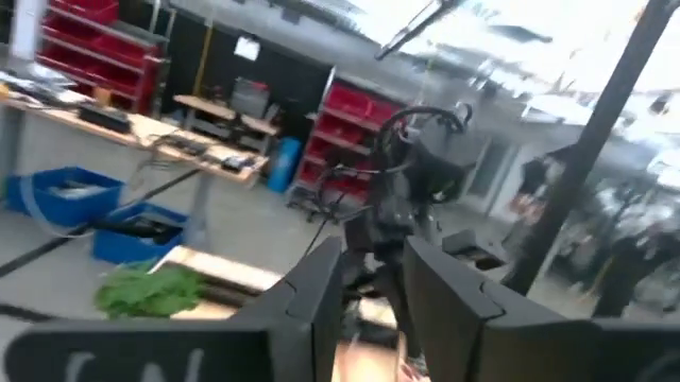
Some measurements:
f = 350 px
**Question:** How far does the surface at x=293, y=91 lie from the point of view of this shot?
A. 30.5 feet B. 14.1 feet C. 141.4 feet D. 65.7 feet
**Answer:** B. 14.1 feet

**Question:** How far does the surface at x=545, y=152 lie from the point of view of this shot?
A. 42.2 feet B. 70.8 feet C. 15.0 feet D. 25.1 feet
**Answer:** C. 15.0 feet

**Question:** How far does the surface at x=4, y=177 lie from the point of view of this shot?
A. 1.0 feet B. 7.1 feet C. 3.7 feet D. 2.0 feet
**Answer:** B. 7.1 feet

